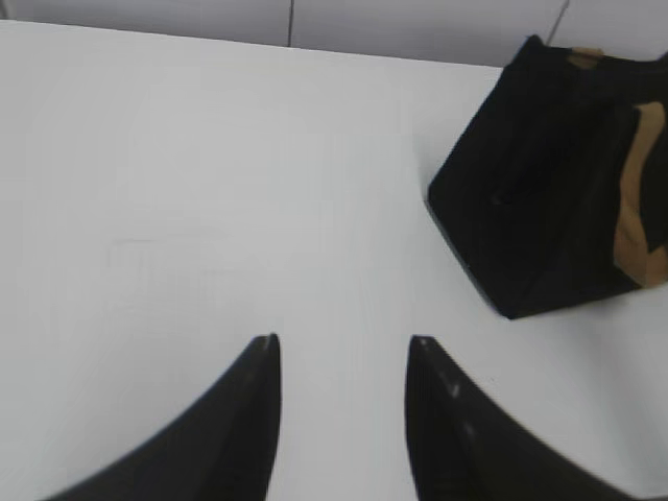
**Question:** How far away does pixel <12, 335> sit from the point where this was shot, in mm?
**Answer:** 329 millimetres

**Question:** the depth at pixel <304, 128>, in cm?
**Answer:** 53.3 centimetres

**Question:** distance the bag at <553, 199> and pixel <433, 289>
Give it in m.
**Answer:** 0.125 metres

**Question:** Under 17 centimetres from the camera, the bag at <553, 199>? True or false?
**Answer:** false

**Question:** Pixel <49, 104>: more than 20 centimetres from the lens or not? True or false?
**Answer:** true

